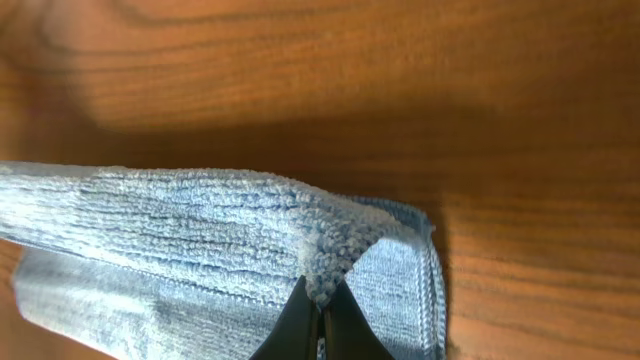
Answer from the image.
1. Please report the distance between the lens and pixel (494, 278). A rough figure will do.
12cm
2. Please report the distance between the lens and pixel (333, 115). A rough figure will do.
15cm
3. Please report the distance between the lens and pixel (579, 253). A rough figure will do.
11cm
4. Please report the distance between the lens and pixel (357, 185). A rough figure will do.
15cm
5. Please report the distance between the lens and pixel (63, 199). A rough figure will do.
20cm
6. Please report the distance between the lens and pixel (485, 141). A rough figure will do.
12cm
